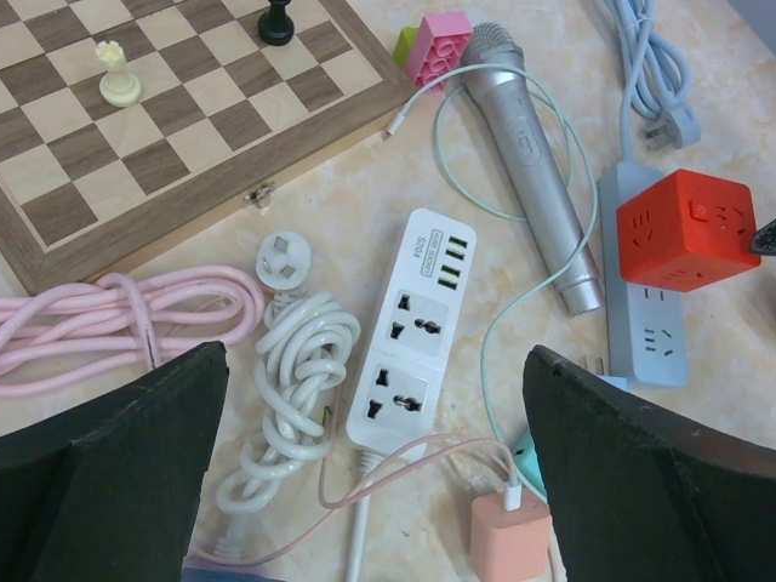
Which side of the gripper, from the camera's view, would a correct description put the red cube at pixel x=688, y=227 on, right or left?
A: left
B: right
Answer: B
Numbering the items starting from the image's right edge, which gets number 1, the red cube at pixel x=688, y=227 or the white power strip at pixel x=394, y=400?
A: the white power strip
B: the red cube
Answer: B
